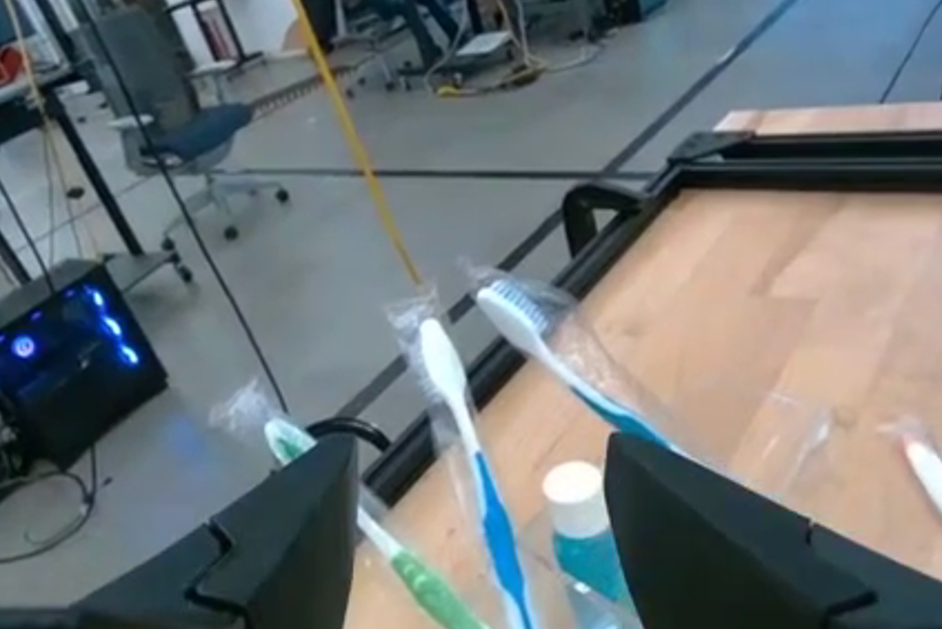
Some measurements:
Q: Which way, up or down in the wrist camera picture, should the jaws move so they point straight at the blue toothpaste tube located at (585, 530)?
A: down
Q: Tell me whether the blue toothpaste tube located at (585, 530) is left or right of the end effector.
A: right
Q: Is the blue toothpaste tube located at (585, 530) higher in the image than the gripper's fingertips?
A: No.
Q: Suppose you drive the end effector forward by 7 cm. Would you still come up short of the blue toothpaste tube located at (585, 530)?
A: Yes.
